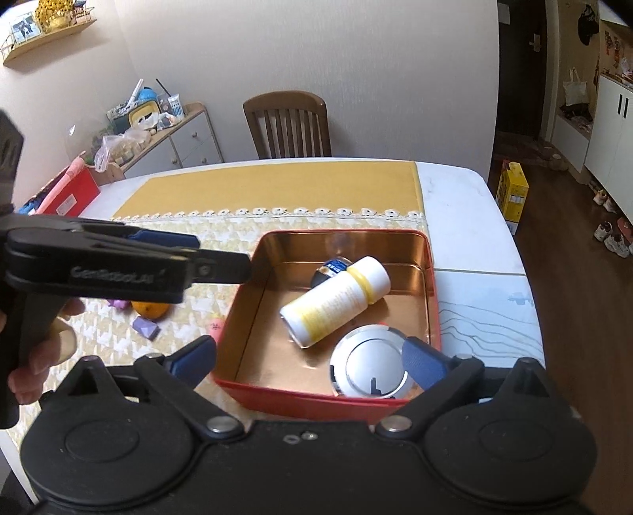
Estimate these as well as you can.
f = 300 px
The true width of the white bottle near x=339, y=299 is 0.044 meters.
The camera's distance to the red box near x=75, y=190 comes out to 0.668 meters.
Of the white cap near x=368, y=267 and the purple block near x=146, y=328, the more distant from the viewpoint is the purple block.
